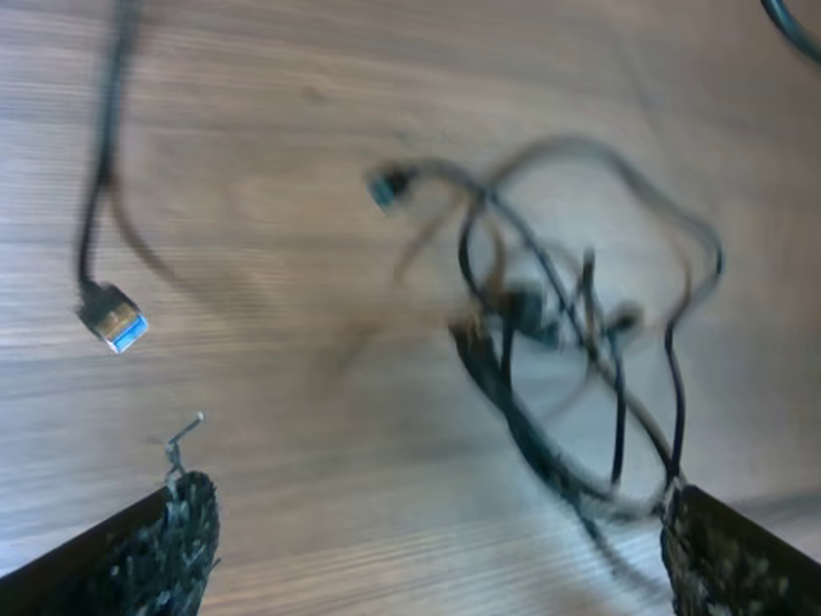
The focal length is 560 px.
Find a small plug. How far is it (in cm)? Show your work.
Position in the image: (112, 317)
Endpoints: (85, 290), (135, 340)
Size in pixels = sqrt((135 - 85)^2 + (340 - 290)^2) = 71 px
Physical size: about 3.0 cm
Distance from the camera = focal length * physical size / size in pixels = 560 * 3.0 / 71 = 23.7 cm
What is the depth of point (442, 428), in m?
0.344
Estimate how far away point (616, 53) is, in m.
0.359
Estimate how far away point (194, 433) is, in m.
0.279
